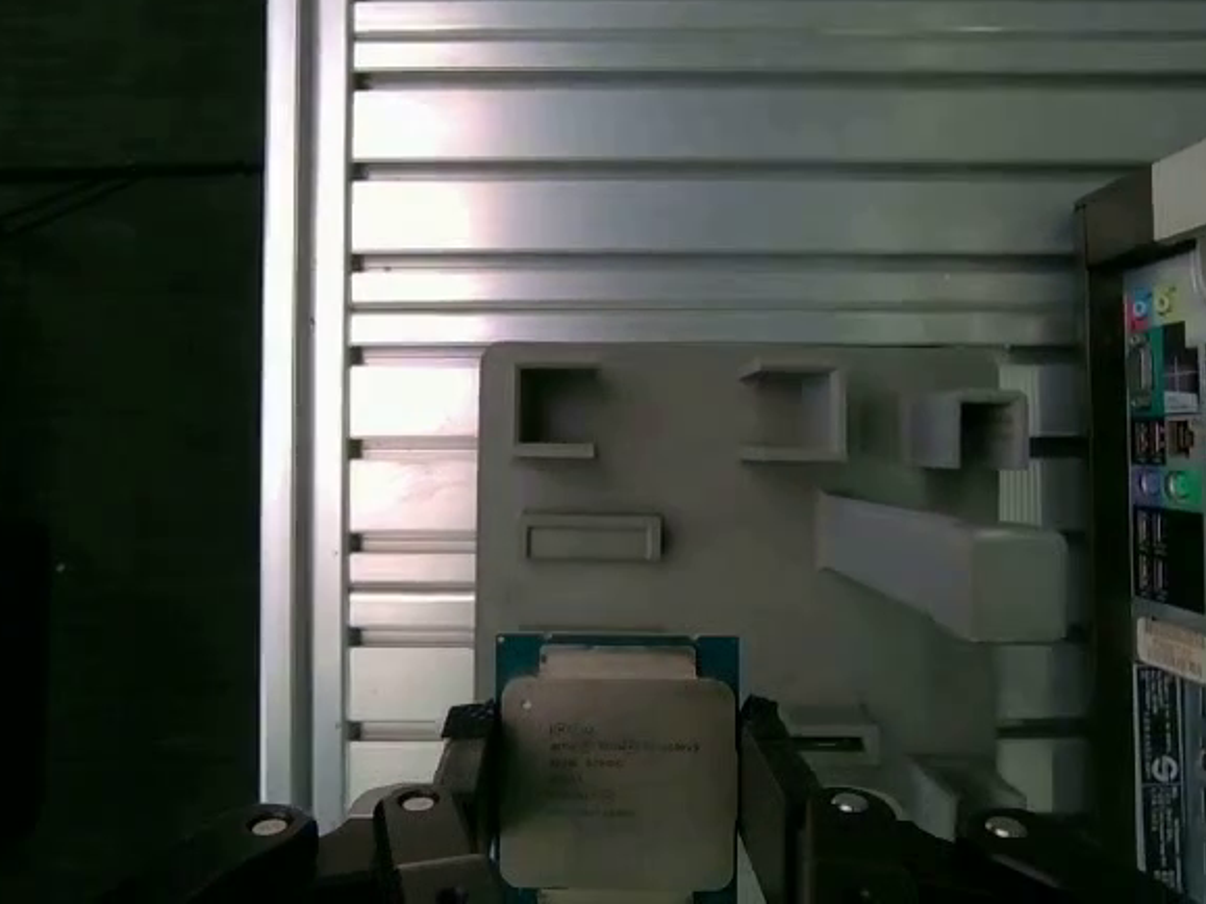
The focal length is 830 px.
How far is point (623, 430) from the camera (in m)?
0.35
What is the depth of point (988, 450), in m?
0.33
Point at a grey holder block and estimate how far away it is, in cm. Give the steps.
Position in the image: (992, 582)
Endpoints: (935, 620), (951, 517)
Size in the image = sqrt((951 - 935)**2 + (620 - 517)**2) = 104 px
Real size ~ 2.8 cm
Depth = focal length * real size / size in the image = 830 * 2.8 / 104 = 22.3 cm
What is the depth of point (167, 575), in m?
1.19
